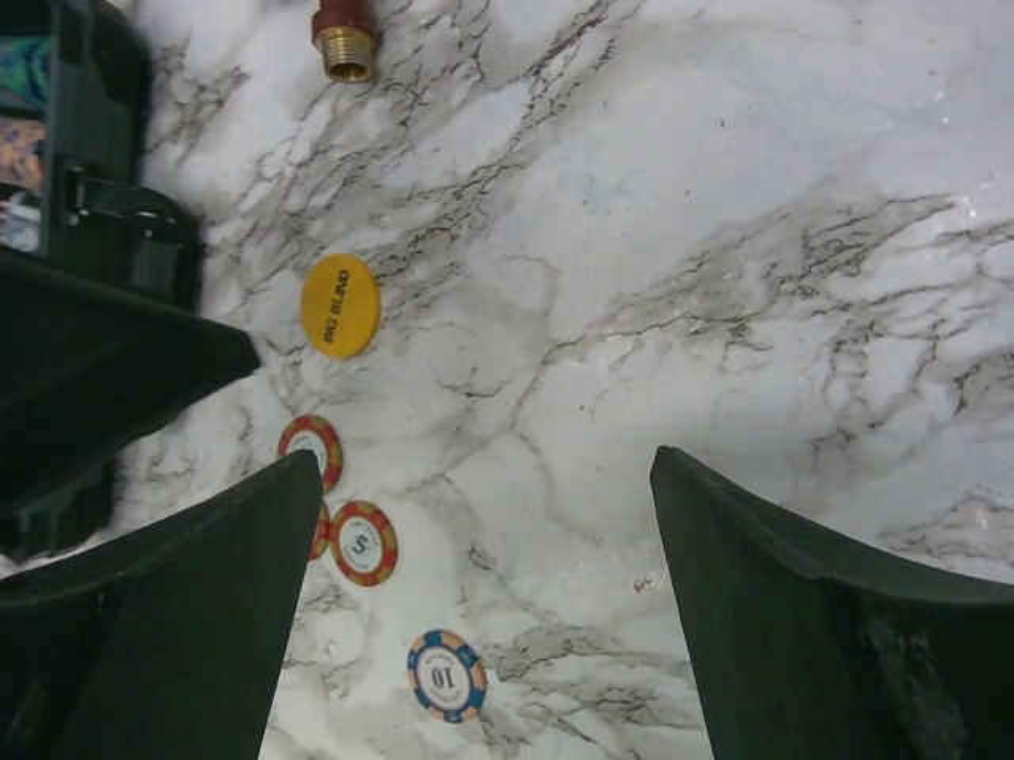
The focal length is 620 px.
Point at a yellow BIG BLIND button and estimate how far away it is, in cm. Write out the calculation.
Position in the image: (339, 304)
Opposite edges: (341, 255), (341, 357)
Size in pixels = 357 − 255 = 102 px
Real size ≈ 4.6 cm
Depth = focal length × real size / size in pixels = 620 × 4.6 / 102 = 28.0 cm
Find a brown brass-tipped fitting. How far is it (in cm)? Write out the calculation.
Position in the image: (346, 38)
Opposite edges: (314, 41), (377, 41)
Size in pixels = 377 − 314 = 63 px
Real size ≈ 2.6 cm
Depth = focal length × real size / size in pixels = 620 × 2.6 / 63 = 25.6 cm
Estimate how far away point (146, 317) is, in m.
0.17
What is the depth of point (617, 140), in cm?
21.9
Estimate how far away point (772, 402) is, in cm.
20.0
